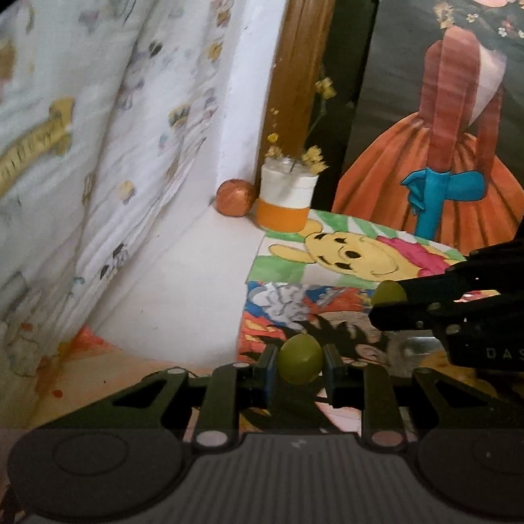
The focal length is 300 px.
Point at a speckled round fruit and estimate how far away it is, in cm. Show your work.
Position in the image: (300, 361)
Edge pixels: (300, 333), (300, 384)
Apparent size = 384 - 333 = 51 px
True size ≈ 2.7 cm
Depth = focal length · true size / apparent size = 300 · 2.7 / 51 = 15.9 cm
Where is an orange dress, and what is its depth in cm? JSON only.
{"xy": [432, 137], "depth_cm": 65.9}
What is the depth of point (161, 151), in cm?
22.3
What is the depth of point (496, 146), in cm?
64.6
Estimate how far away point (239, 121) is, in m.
0.470
